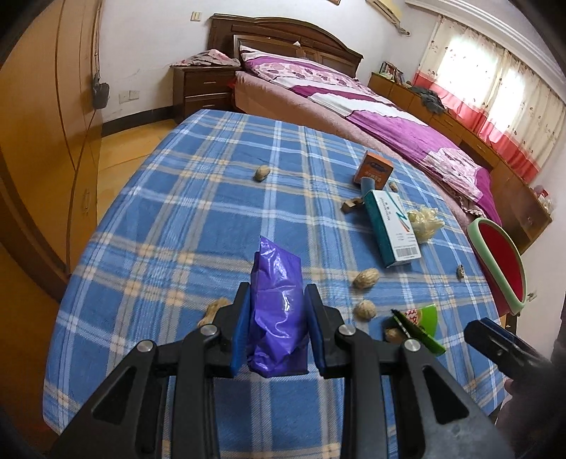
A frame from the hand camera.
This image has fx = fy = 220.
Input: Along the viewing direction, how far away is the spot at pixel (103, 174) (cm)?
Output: 96.2
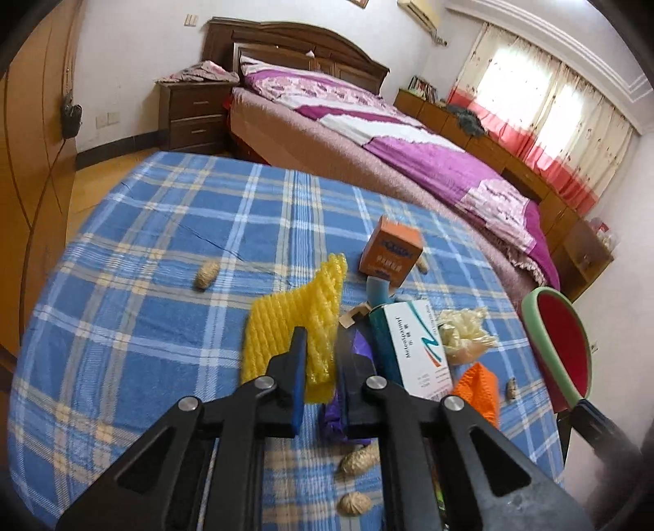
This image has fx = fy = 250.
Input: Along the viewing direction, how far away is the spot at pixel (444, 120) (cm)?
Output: 244.8
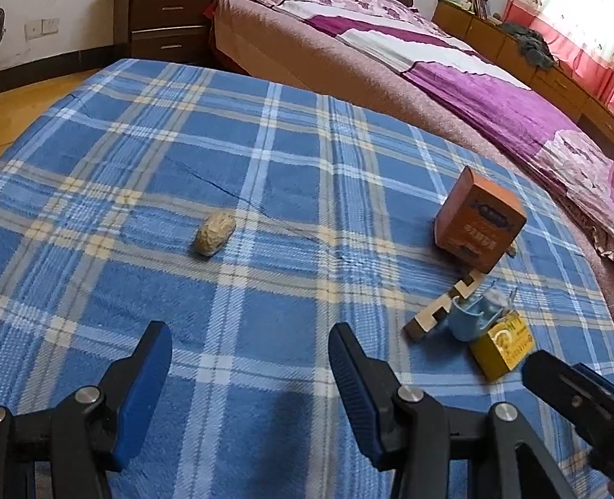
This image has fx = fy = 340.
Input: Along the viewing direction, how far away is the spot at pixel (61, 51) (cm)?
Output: 113.0
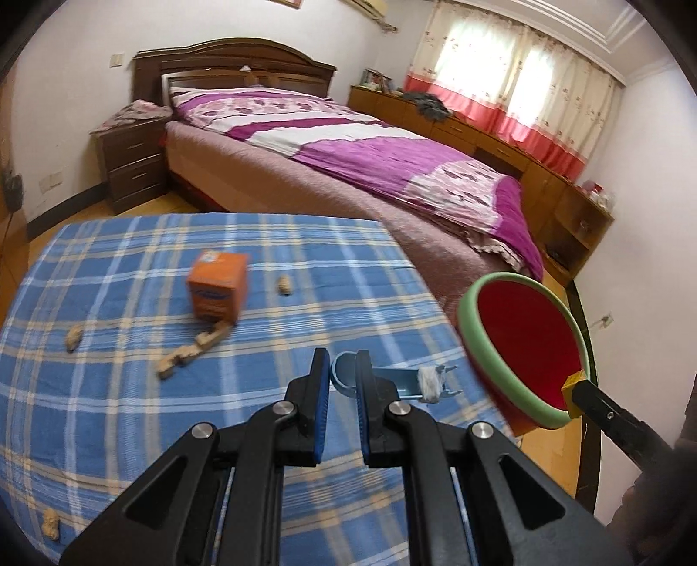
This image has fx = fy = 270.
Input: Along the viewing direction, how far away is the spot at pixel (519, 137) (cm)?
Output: 223.8
